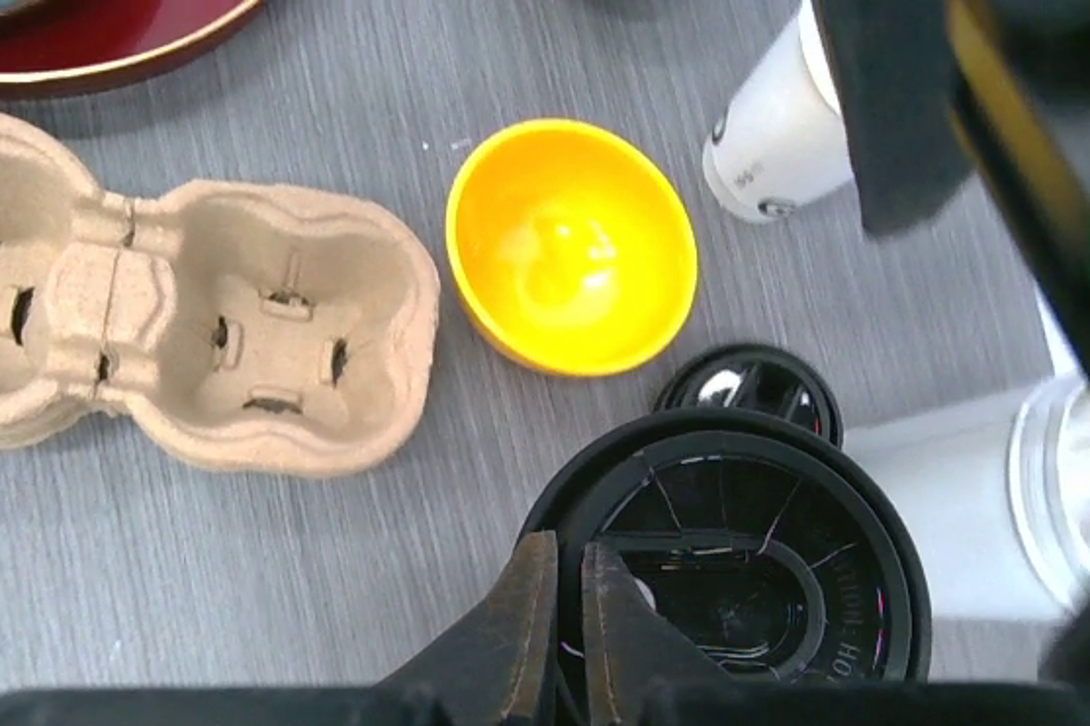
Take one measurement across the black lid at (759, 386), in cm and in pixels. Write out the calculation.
Physical size ~ 7.4 cm
Edges: (679, 371), (834, 401)
Size in pixels = sqrt((834 - 679)**2 + (401 - 371)**2) = 158 px
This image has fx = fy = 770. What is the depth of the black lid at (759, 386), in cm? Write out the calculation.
Distance = focal length * physical size / size in pixels = 770 * 7.4 / 158 = 36.1 cm
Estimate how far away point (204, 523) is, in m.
0.309
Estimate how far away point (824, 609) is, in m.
0.150
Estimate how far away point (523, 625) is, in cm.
10.0
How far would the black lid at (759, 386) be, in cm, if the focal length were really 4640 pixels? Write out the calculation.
Distance = focal length * physical size / size in pixels = 4640 * 7.4 / 158 = 217.3 cm
